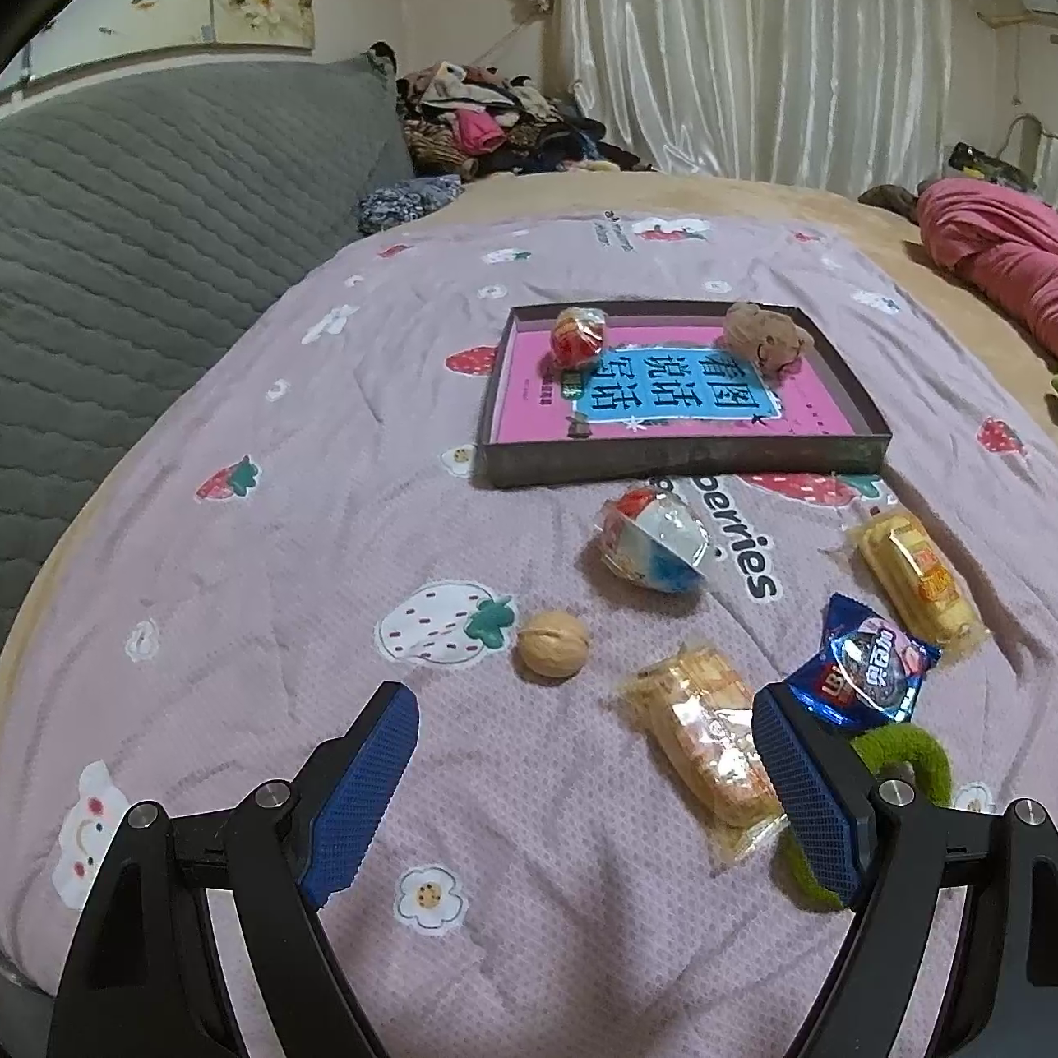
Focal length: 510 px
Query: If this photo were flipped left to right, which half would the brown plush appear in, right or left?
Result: left
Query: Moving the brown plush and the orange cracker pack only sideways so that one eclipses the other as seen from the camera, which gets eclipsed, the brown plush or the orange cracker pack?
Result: the brown plush
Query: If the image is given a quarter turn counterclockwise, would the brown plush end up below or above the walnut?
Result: above
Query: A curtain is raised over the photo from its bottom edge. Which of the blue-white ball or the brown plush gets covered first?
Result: the blue-white ball
